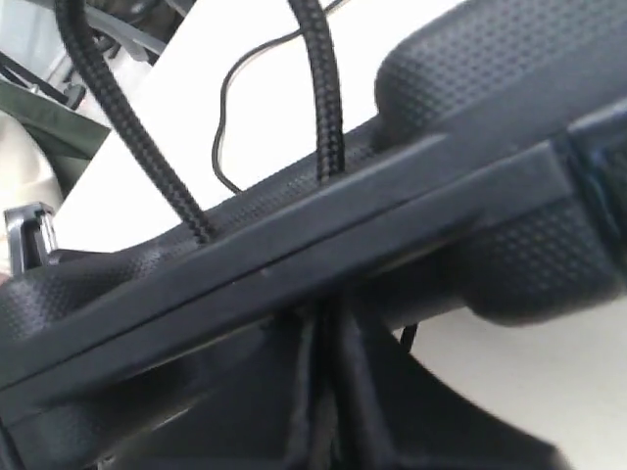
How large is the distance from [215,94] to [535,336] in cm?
44.0

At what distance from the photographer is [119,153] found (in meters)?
0.624

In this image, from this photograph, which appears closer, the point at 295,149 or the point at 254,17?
the point at 295,149

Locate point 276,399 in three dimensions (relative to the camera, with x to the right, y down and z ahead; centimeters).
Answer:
(-0.5, 2.6, 6.9)

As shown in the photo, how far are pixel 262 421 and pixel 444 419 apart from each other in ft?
0.078

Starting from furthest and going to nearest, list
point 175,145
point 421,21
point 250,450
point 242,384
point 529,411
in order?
1. point 175,145
2. point 421,21
3. point 529,411
4. point 242,384
5. point 250,450

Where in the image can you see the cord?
(319,89)

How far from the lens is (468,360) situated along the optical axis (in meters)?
0.255

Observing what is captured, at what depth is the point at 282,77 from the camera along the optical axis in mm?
500

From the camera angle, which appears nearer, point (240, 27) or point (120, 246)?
point (120, 246)

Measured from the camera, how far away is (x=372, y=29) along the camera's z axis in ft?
1.487

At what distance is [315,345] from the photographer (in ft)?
0.307

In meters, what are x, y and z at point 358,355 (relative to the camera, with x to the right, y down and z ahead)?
(0.008, 0.025, 0.085)

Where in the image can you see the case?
(323,255)

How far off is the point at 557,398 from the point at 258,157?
31.2 centimetres

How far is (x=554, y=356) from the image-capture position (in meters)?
0.234

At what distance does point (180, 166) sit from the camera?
0.520 meters

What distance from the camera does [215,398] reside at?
0.070 metres

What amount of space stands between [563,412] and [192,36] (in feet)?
2.143
